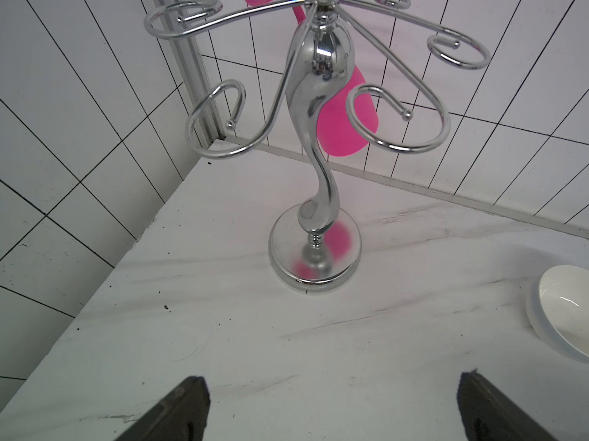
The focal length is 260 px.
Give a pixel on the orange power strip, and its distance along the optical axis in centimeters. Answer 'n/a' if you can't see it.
n/a

Give the along-axis distance from the fingertip plane to the chrome hook stand at pixel column 314, row 121. No need to be exact. Answer 'n/a' if you can't see it.
19 centimetres or so.

